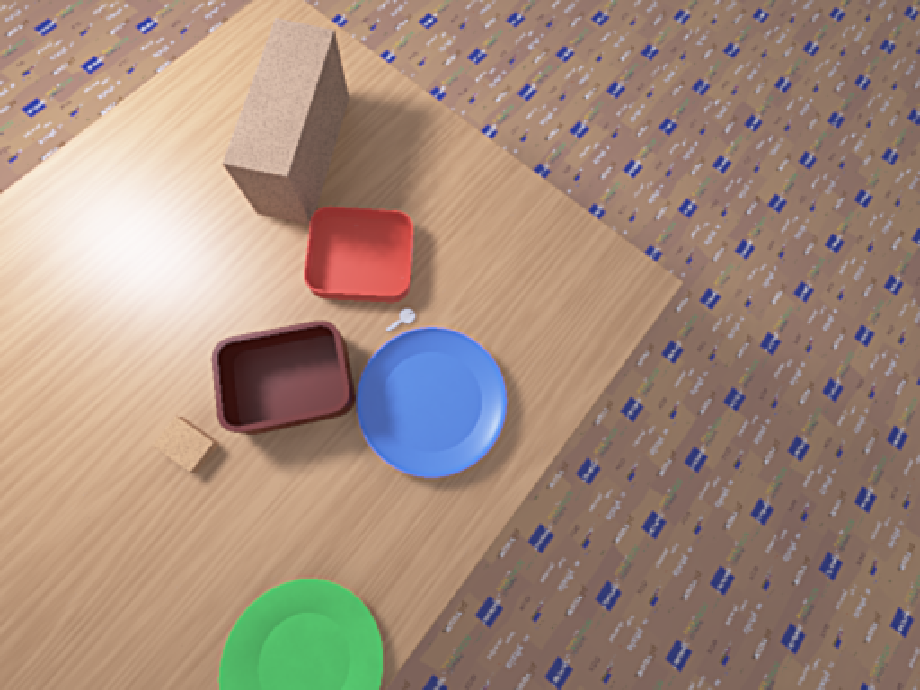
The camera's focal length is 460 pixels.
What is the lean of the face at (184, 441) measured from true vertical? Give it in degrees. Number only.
90
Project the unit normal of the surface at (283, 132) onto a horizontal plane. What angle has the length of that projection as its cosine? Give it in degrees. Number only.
90
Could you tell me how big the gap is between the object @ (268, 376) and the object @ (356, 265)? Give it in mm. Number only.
52
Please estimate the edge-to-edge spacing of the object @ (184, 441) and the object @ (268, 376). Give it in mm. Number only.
31
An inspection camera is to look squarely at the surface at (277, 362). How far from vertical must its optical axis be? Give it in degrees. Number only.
0
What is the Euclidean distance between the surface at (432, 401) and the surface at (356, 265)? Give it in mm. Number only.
252
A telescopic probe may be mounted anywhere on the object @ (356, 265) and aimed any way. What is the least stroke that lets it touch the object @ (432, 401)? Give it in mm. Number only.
57
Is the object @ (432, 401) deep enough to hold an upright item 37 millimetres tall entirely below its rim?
no
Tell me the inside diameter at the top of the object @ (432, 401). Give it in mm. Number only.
216
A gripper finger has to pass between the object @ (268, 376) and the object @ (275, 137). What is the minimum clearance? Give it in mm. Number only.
184
